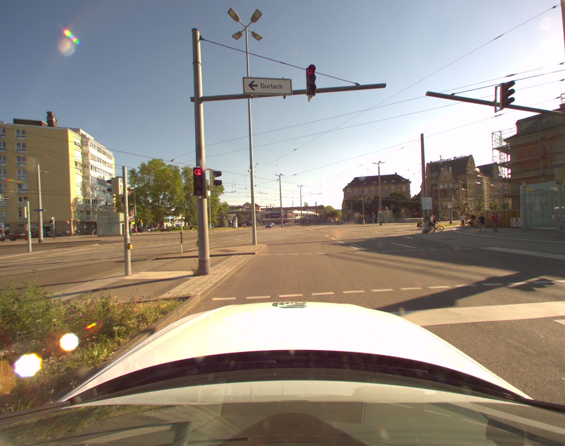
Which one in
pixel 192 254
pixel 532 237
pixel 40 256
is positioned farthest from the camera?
pixel 532 237

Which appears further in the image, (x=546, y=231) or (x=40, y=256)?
(x=546, y=231)

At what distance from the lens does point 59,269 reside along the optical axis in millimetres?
8357

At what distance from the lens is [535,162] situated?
24.9 m

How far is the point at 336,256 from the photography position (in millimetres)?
9495

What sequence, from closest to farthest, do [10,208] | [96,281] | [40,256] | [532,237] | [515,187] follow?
[96,281] → [40,256] → [532,237] → [515,187] → [10,208]

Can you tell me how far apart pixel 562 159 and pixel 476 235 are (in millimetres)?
18278

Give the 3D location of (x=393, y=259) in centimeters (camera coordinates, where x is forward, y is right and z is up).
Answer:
(868, 440, -151)

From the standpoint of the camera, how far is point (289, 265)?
7.68m

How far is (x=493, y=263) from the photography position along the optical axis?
295 inches

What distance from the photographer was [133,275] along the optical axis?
6.83 m

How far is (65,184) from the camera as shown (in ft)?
148

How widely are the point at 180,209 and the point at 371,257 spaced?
2492 inches

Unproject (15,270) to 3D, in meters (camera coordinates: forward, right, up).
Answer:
(8.28, -10.61, -1.90)

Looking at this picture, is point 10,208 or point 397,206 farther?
point 397,206

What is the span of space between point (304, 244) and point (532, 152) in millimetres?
31184

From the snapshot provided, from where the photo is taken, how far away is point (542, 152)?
2462 centimetres

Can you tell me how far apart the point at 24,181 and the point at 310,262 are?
65.2 m

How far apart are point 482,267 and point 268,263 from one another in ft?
23.3

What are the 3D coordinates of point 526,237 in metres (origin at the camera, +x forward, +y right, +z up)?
(14.16, 16.05, -1.03)

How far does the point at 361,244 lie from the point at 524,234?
1278cm

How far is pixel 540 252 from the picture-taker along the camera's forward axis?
9358 millimetres

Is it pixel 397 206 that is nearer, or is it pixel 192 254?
pixel 192 254
